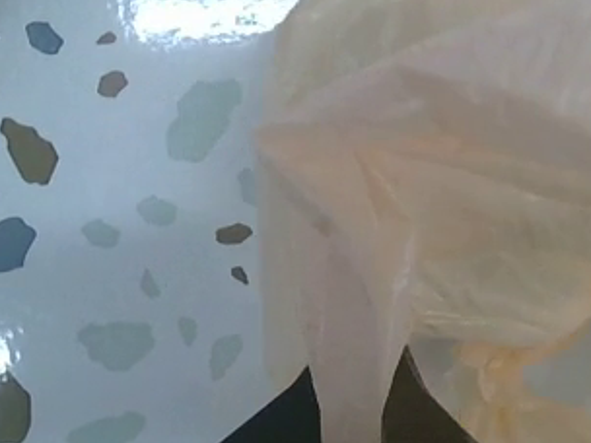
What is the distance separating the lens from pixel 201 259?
0.227 m

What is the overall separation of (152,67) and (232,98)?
23 millimetres

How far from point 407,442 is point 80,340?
0.518 ft

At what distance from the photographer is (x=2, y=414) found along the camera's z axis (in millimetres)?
221

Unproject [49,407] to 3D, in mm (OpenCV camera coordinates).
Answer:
(-68, 52, 223)

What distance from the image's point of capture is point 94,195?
0.221 meters

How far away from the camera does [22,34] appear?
214 mm

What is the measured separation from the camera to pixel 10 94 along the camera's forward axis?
214 mm

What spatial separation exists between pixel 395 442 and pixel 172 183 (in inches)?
6.00

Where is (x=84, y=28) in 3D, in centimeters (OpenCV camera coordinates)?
(-5.7, -5.3, 21.6)

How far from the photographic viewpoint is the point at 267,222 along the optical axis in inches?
8.71

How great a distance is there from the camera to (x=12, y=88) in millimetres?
214

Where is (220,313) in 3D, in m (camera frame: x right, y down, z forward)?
(-0.021, 0.027, 0.230)

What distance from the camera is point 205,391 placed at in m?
0.231

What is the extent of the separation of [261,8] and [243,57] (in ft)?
0.050

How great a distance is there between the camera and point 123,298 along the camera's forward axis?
8.84 inches

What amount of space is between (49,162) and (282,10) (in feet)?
0.256
